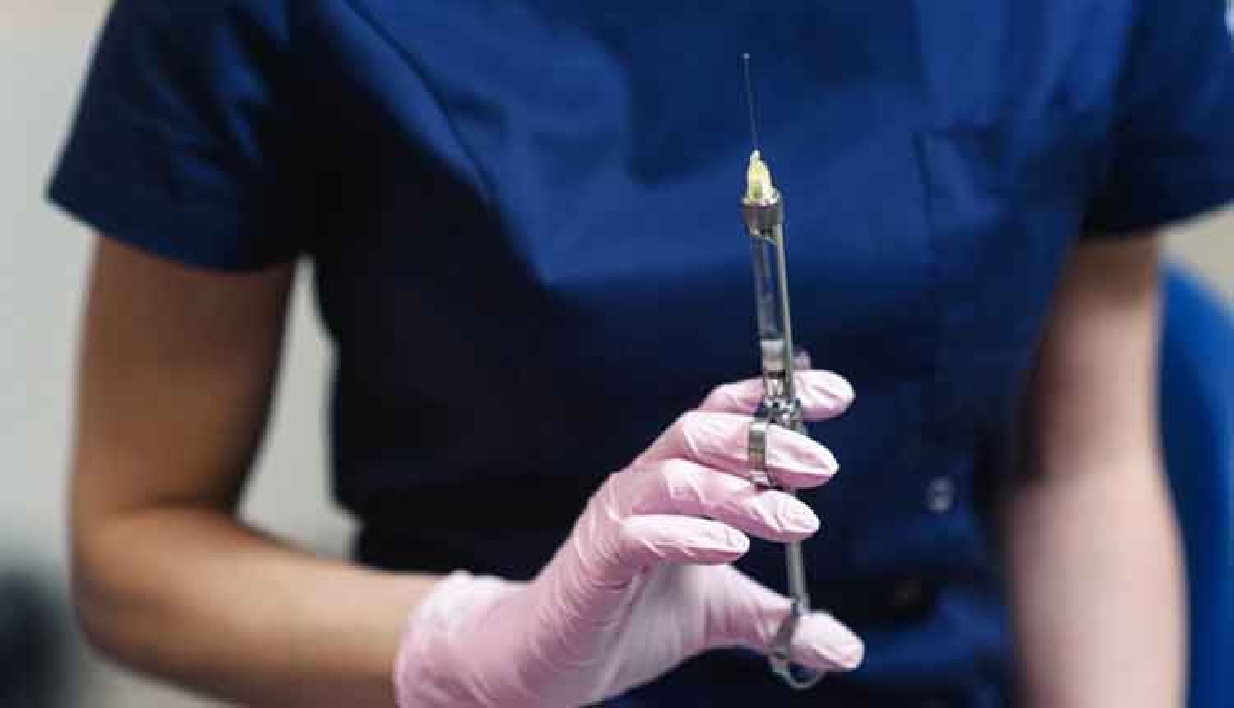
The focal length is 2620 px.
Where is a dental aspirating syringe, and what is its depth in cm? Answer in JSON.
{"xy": [777, 371], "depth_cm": 86.8}
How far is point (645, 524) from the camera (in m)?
0.868
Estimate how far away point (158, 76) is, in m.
1.027
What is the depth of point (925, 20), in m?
1.047
